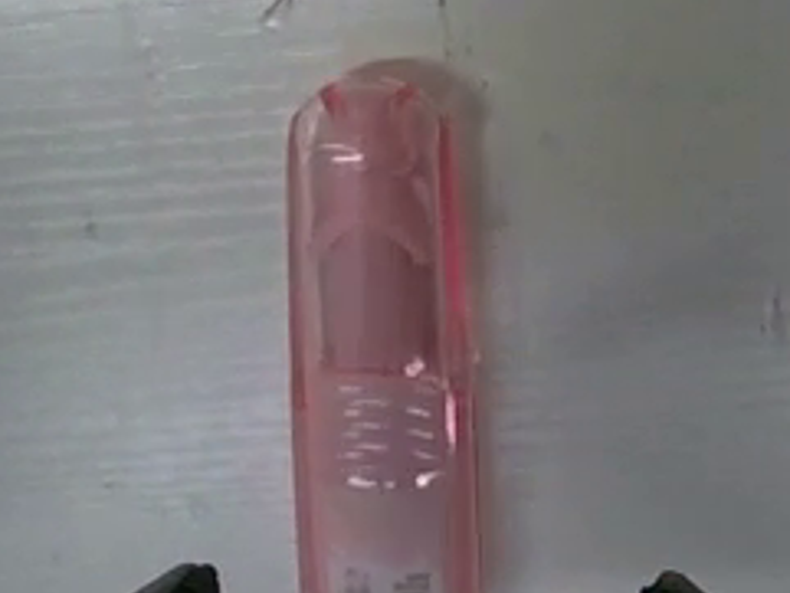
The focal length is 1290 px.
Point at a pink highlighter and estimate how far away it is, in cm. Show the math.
Location: (385, 319)
Opposite edges: (294, 371), (474, 365)
Size in pixels = √((474 − 294)² + (371 − 365)²) = 180 px
Physical size ≈ 2.5 cm
Depth = focal length × physical size ÷ size in pixels = 1290 × 2.5 ÷ 180 = 17.9 cm
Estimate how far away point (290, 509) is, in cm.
19.6
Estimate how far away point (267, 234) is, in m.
0.174
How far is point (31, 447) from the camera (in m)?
0.196
